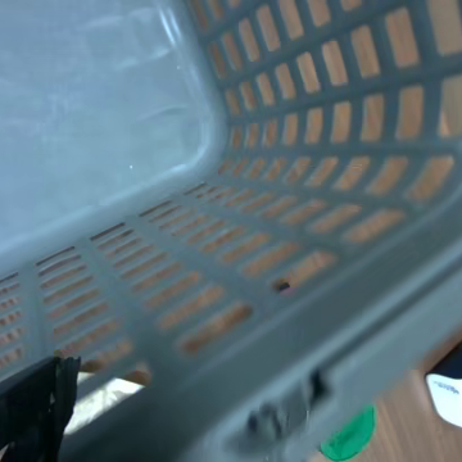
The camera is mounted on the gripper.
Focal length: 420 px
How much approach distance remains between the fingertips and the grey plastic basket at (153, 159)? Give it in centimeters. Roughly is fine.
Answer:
24 cm
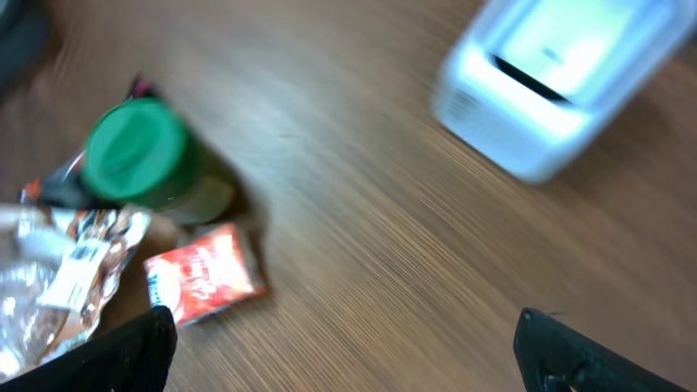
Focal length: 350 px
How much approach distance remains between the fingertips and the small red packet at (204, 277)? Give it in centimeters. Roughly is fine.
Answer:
13 cm
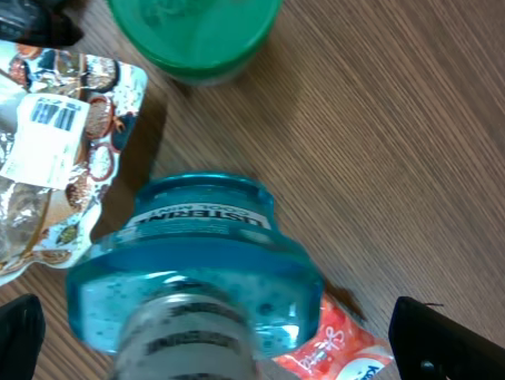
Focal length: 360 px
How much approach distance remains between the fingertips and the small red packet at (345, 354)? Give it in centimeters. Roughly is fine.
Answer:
8 cm
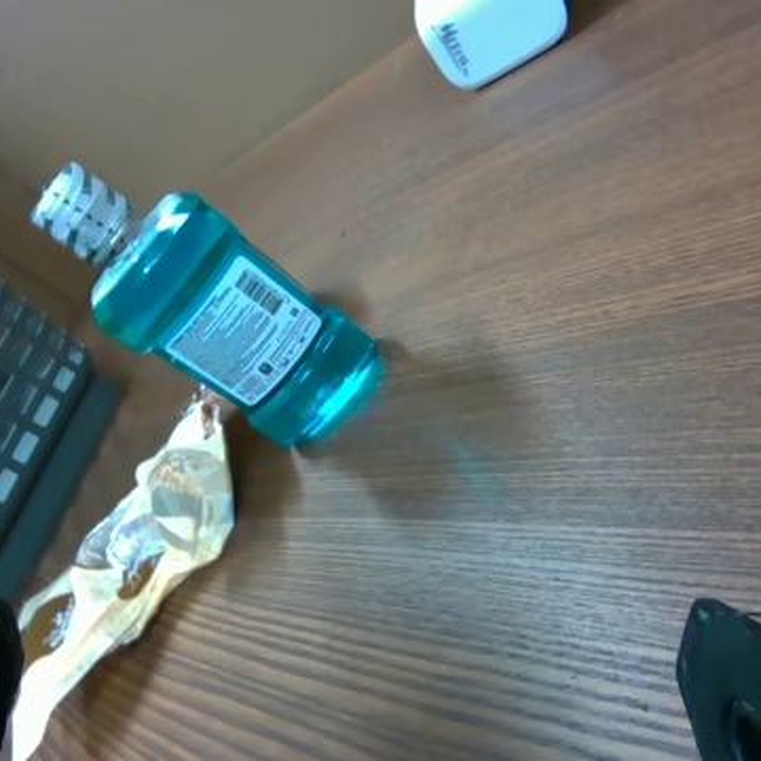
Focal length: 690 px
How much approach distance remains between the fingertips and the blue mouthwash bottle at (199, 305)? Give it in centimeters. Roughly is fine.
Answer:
23 cm
